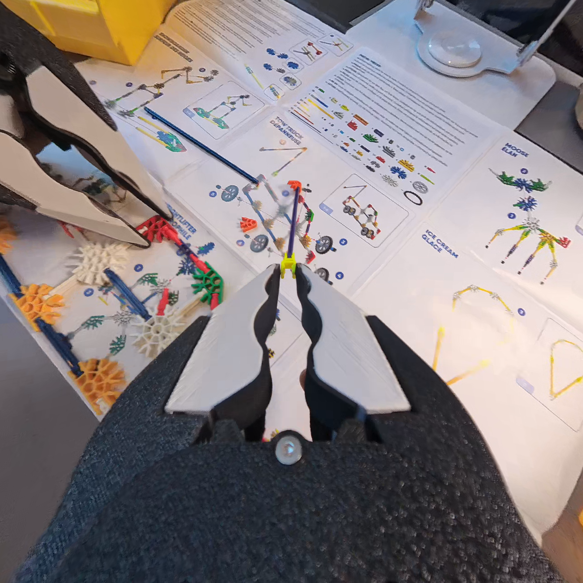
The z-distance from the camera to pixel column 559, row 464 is 0.164 metres.
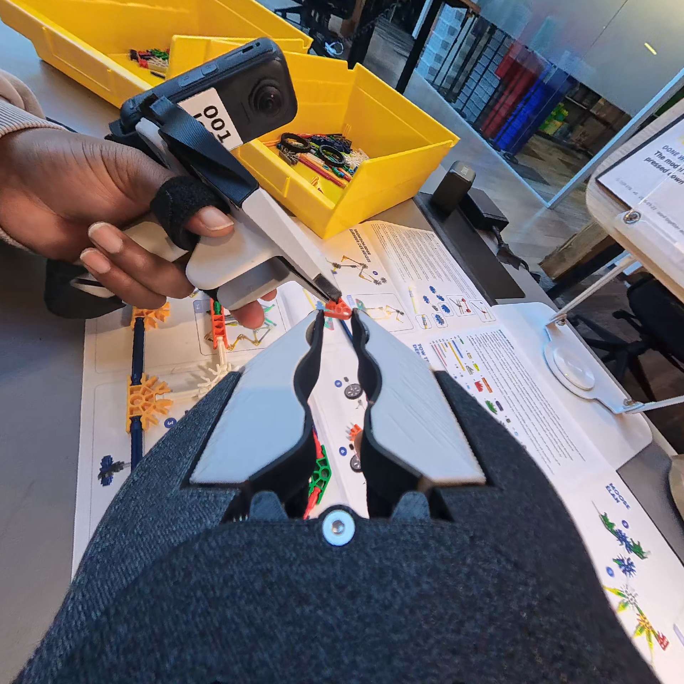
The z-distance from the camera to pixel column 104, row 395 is 0.181 metres.
